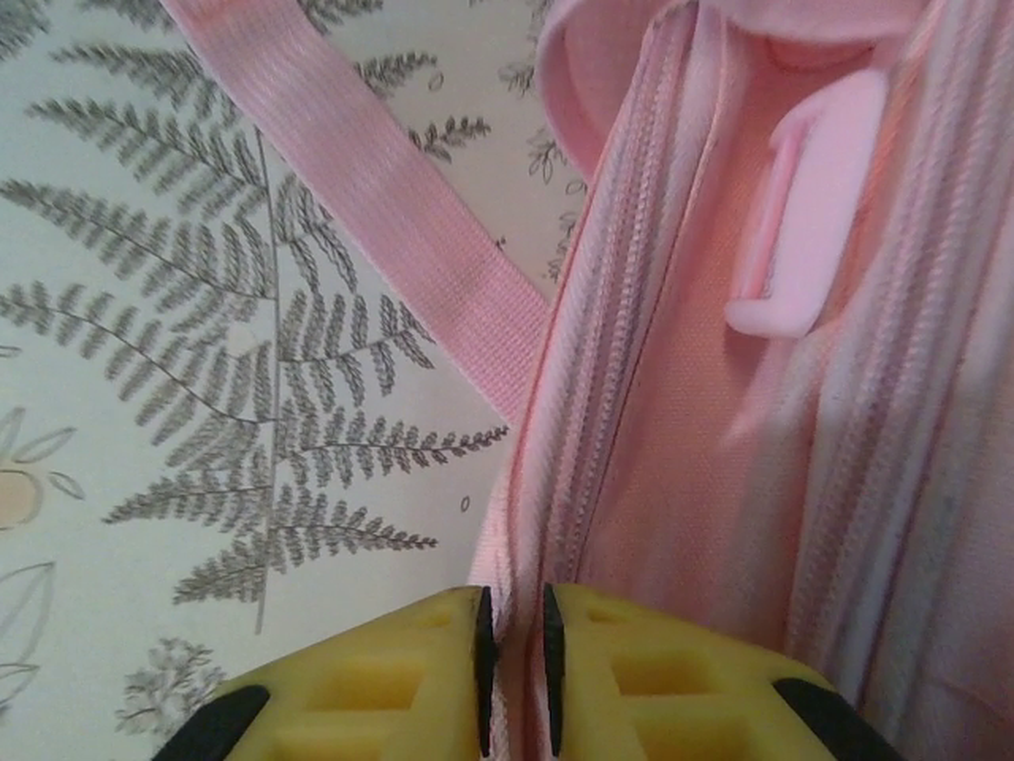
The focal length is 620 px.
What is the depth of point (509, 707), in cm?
10.0
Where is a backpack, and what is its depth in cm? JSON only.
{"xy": [826, 333], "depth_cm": 9.6}
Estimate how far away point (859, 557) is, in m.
0.09
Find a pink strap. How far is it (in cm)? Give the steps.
Position in the image: (276, 67)
Endpoints: (335, 216), (416, 147)
Span in the image = sqrt((416 - 335)^2 + (216 - 147)^2) = 106 px
Actual span ≈ 2.5 cm
Depth = focal length * actual span / span in the image = 620 * 2.5 / 106 = 14.6 cm
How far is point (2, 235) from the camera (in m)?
0.12
